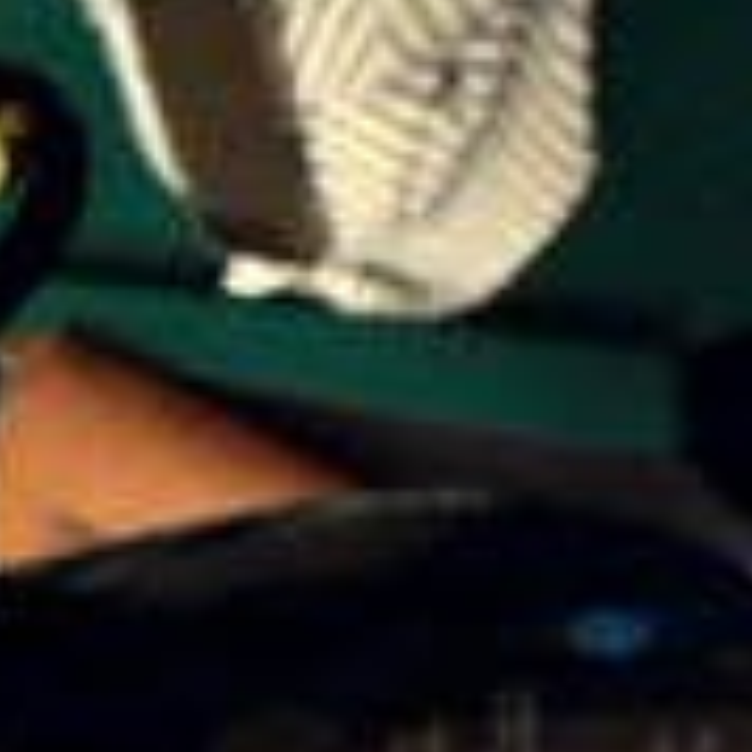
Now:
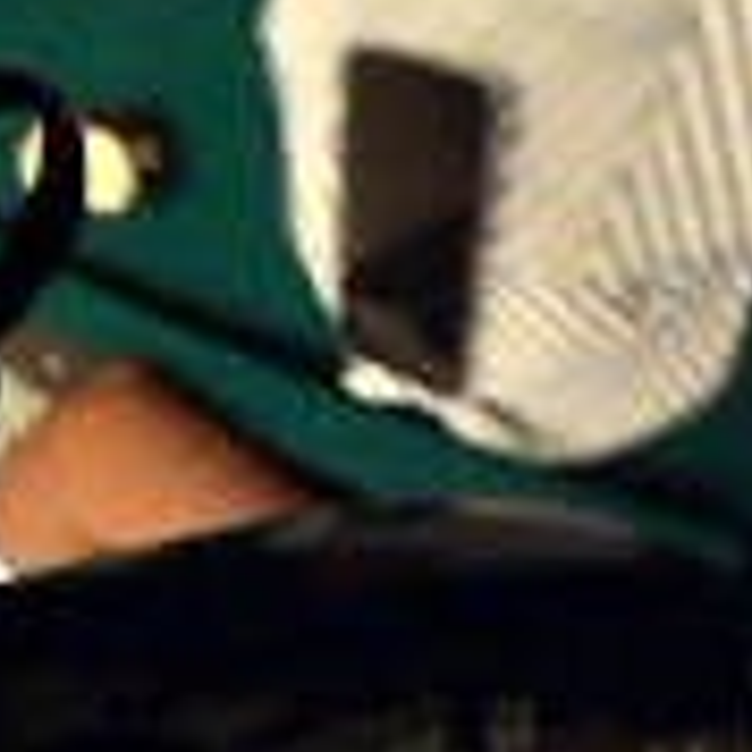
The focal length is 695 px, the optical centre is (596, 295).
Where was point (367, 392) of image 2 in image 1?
[248, 289]
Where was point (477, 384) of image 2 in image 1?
[335, 245]
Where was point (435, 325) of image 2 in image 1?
[272, 190]
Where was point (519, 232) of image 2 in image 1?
[309, 56]
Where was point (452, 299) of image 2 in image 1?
[275, 156]
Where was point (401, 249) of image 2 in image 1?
[218, 121]
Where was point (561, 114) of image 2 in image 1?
out of view
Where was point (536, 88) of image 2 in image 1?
out of view
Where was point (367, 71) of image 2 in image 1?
out of view
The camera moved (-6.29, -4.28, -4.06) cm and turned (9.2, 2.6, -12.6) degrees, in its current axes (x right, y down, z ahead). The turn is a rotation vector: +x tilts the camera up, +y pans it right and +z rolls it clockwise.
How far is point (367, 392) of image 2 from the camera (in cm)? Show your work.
In image 1: (248, 289)
Lens distortion: too large to triangulate
Depth by eye ≈ 34.3 cm
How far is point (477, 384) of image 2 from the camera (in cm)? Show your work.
In image 1: (335, 245)
Lens distortion: too large to triangulate
Depth by eye ≈ 31.6 cm
